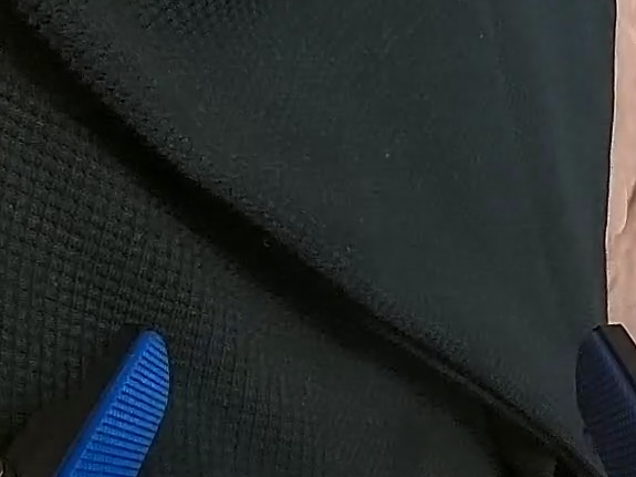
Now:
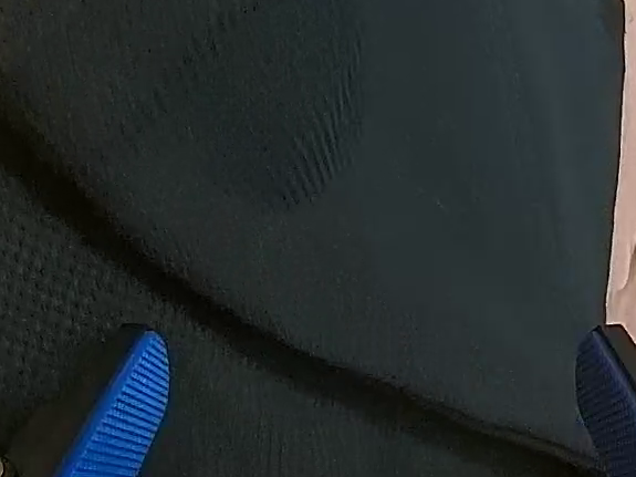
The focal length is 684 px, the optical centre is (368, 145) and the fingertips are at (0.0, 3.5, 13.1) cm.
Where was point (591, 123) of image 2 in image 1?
[583, 70]
